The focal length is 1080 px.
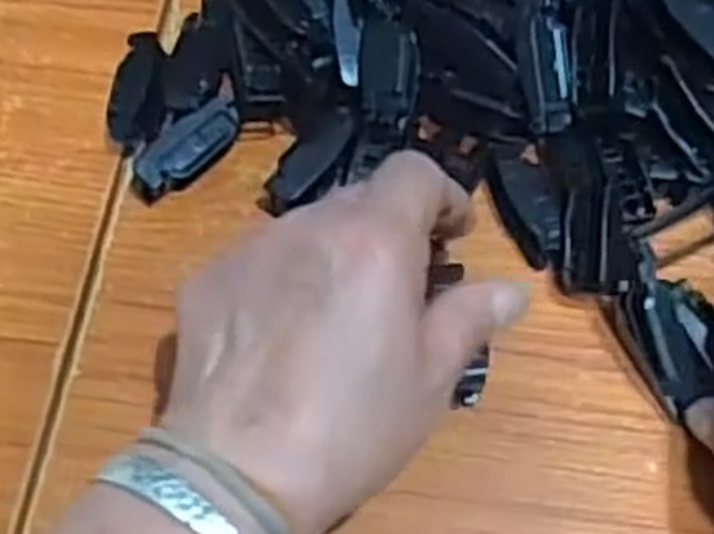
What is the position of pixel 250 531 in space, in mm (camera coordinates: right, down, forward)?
(-28, 69, 277)

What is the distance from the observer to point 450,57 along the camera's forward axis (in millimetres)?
424

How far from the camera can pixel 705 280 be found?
1.331 ft

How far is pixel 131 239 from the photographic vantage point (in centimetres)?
40.7

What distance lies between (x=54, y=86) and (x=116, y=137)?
0.038 m

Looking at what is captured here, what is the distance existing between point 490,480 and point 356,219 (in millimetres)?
108

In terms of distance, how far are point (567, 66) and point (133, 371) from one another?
192mm

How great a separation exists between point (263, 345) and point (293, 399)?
1.8 cm

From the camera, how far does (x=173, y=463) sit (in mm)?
283

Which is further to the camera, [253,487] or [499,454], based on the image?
[499,454]

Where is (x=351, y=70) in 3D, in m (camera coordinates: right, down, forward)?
(-0.002, -0.073, 0.410)

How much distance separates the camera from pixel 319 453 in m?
0.286

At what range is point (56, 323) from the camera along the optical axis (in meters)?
0.388

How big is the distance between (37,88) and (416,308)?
208 millimetres

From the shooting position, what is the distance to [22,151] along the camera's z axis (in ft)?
1.393

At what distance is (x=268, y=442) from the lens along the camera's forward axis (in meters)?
0.284

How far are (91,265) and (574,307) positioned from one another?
0.179m

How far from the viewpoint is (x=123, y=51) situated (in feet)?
1.439

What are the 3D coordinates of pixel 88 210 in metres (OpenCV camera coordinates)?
(-0.101, -0.021, 0.412)
